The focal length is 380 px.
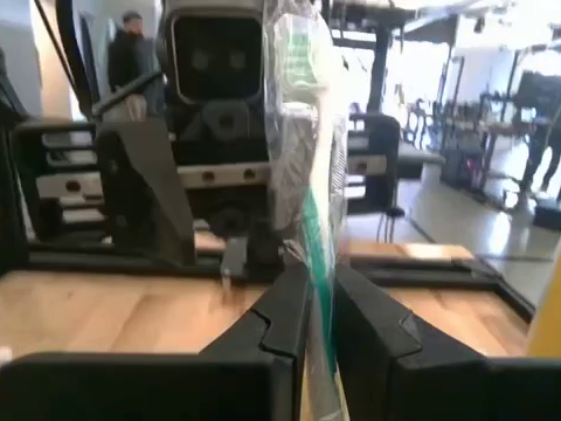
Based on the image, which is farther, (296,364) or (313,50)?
(313,50)

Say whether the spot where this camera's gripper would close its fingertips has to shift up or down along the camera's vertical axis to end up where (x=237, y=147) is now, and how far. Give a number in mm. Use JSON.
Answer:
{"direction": "up", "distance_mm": 50}

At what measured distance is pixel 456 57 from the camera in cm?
416.9

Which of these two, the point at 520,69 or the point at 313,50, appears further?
the point at 520,69

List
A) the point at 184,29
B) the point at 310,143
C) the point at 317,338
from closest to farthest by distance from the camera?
the point at 317,338
the point at 310,143
the point at 184,29

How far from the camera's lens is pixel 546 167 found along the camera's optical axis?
12.512ft

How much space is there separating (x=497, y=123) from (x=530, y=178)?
67.4cm

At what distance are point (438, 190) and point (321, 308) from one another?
4605mm

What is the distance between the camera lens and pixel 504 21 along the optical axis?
12.861 feet

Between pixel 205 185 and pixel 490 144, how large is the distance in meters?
4.578

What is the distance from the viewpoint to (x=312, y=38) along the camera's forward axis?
0.123 meters

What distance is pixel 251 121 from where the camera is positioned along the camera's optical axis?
0.188 metres

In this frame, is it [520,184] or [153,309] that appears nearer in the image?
[153,309]

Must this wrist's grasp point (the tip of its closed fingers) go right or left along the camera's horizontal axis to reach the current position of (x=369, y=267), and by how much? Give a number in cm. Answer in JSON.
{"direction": "right", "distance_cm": 13.0}

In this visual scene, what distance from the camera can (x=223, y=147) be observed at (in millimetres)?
186

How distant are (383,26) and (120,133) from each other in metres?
1.286

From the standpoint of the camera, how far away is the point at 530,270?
100.53 inches

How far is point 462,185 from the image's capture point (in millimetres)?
4251

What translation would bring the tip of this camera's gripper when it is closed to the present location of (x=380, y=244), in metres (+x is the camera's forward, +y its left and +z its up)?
(0.582, -0.170, -0.044)

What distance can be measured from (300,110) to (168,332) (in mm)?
381

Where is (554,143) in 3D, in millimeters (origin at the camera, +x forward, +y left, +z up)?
(3764, -2793, 685)

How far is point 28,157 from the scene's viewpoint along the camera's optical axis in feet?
0.530

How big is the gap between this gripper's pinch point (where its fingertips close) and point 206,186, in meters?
0.093

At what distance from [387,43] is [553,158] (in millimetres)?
3495

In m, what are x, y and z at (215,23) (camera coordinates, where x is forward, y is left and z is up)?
(0.171, 0.029, 0.084)

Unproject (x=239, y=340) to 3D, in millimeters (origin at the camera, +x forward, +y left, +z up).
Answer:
(63, 7, -22)

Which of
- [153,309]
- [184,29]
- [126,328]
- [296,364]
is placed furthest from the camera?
[153,309]
